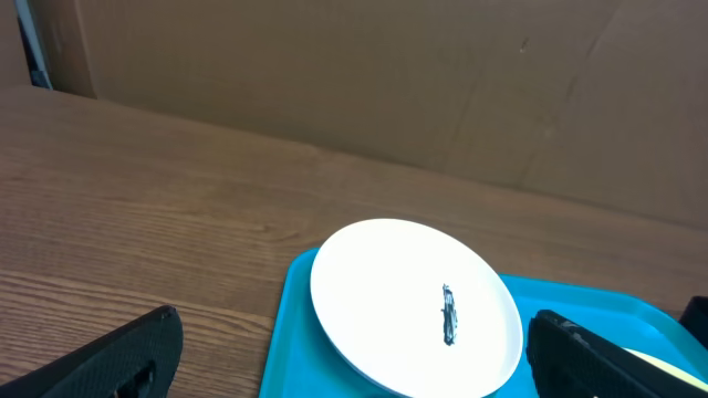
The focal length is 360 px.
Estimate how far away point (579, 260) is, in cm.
47.4
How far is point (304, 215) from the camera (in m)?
0.430
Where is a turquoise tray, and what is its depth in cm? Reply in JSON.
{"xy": [308, 372], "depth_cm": 25.9}
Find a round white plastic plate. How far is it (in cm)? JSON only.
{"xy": [387, 261], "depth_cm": 35.4}
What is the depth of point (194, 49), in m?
0.558
